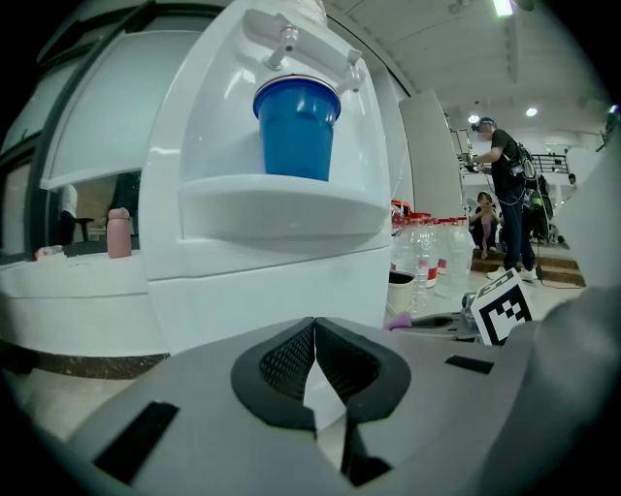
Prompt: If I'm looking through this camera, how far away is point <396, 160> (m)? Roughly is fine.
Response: 1.22

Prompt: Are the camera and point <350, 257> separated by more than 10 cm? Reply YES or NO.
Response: YES

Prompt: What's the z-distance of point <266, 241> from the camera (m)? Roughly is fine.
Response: 0.10

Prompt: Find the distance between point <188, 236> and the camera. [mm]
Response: 74

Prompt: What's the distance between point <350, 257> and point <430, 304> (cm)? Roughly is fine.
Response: 89

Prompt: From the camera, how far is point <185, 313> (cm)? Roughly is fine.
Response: 7

